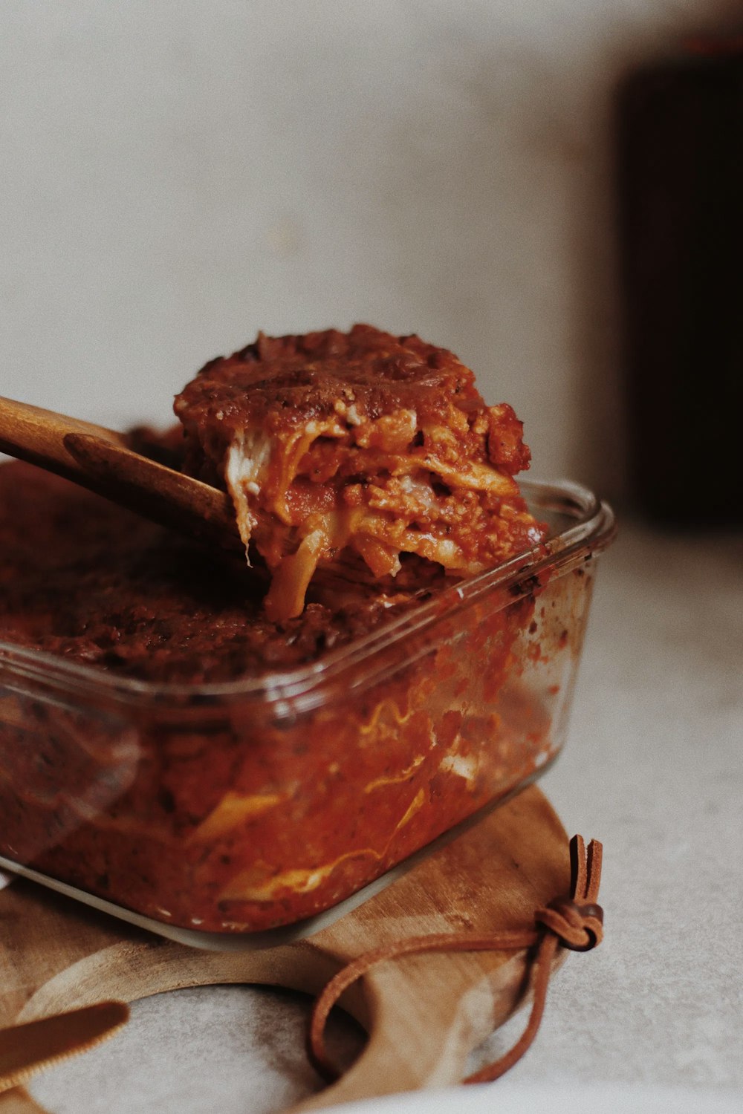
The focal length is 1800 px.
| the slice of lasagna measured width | 76 millimetres |
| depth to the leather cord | 445 millimetres |
